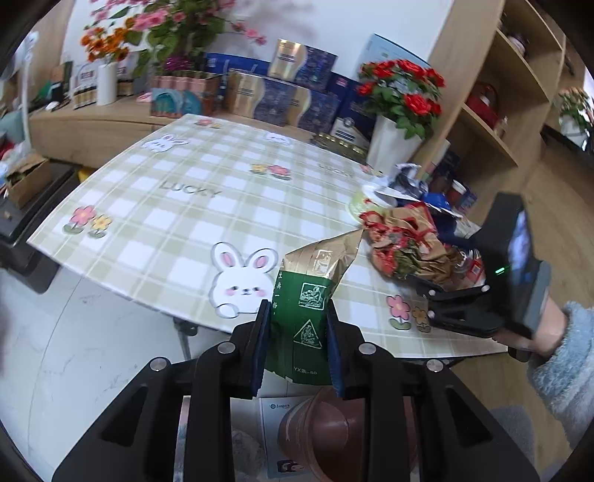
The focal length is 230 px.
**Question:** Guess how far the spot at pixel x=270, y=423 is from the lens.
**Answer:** 44.0 centimetres

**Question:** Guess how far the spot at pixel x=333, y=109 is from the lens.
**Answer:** 72.9 centimetres

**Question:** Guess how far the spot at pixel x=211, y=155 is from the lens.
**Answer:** 39.0 centimetres

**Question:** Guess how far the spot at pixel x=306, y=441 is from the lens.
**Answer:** 24.2 centimetres

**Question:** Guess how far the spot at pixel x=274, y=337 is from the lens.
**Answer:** 11.0 centimetres

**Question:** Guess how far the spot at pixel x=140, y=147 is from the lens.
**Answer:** 34.3 centimetres

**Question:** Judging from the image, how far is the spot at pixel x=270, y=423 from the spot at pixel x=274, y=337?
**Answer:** 51.7 centimetres

